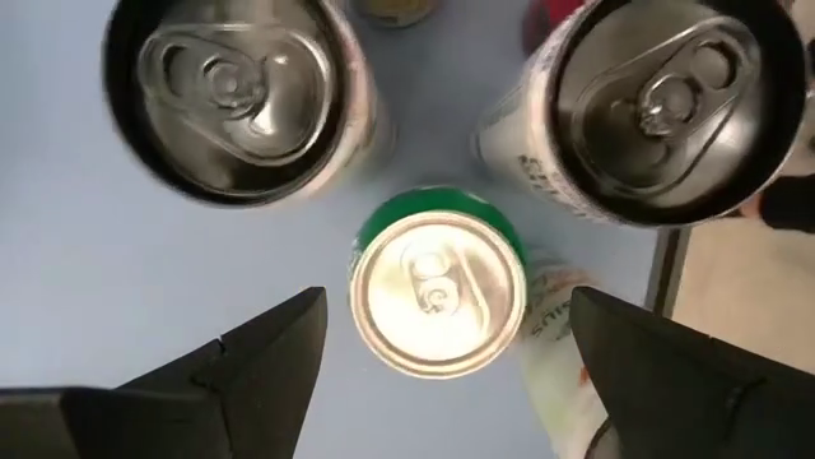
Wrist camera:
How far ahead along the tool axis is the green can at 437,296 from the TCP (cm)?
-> 1.2 centimeters
